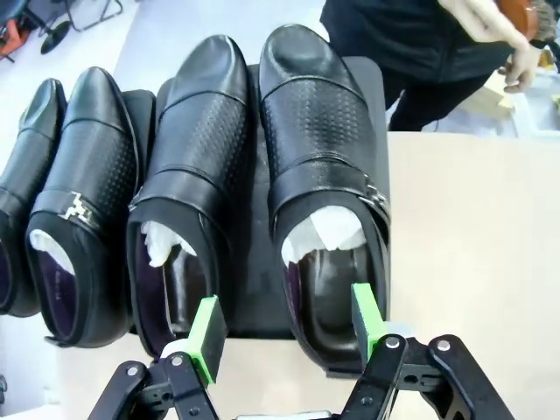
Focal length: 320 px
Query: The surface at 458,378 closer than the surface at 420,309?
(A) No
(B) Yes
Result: (B) Yes
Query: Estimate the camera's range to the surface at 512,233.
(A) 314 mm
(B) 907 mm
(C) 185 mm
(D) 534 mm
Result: (A) 314 mm
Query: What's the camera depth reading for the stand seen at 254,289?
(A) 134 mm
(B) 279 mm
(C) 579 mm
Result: (B) 279 mm
